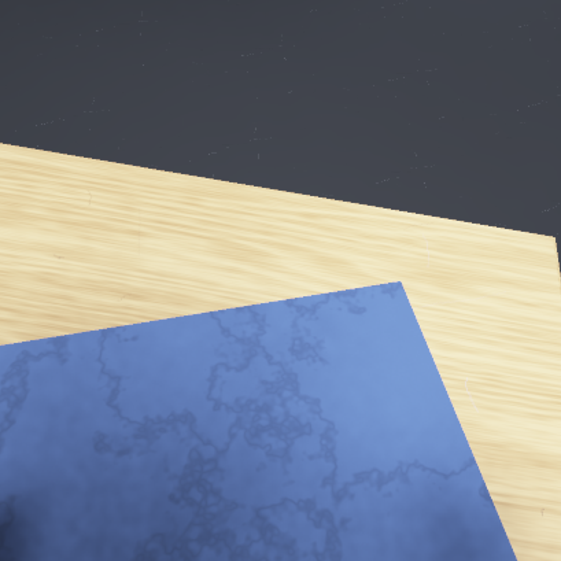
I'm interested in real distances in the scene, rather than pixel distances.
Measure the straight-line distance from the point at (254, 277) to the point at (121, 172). 6.4 cm
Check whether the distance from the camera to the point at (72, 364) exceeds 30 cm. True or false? False
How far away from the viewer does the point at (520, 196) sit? 116.0 cm
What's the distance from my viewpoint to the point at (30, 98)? 124.0 cm
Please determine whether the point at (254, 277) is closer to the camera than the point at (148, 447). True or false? False
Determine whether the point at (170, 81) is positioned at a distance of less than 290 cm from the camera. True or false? True
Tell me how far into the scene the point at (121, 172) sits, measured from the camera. 21.1 cm
